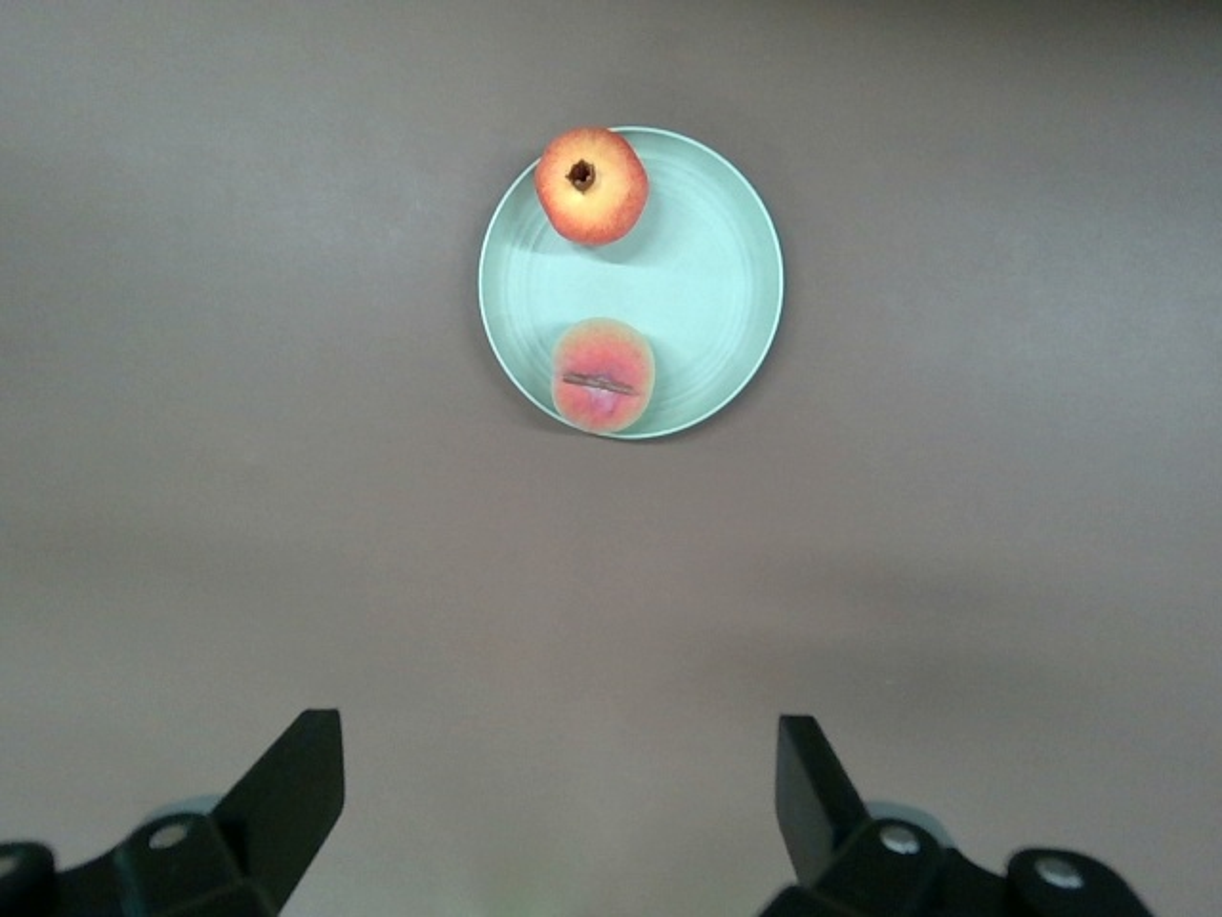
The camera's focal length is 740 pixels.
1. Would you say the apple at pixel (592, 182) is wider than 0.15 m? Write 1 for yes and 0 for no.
0
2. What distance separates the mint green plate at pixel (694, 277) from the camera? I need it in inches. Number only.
22.2
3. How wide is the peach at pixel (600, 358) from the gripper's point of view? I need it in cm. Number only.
7.1
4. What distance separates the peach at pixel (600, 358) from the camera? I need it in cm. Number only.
51.5
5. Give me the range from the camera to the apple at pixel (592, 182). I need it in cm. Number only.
47.6
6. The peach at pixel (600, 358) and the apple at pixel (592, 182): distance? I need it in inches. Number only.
4.5
